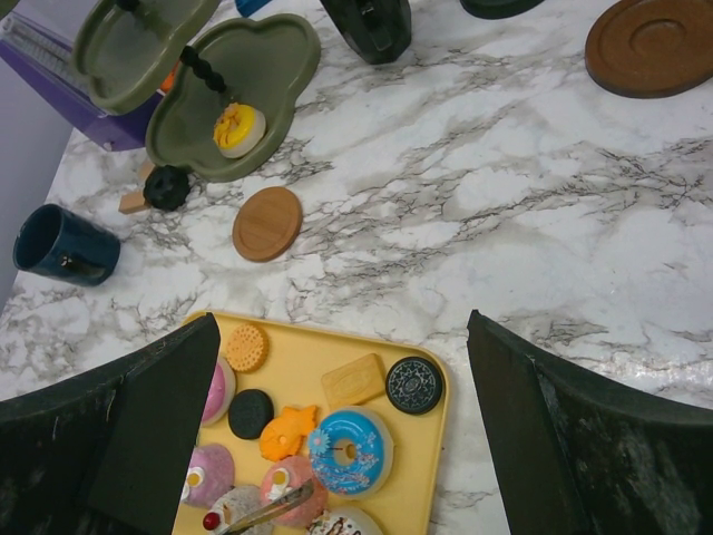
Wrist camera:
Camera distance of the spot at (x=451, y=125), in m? ~0.436 metres
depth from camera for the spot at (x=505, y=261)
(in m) ~0.368 metres
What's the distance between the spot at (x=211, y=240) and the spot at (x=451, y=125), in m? ~0.304 metres
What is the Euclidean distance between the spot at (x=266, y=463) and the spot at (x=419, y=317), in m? ~0.191 metres
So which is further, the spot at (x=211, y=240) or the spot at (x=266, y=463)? The spot at (x=211, y=240)
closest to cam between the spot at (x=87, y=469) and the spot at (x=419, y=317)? The spot at (x=87, y=469)
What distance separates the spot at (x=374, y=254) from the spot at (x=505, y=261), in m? ~0.121 metres
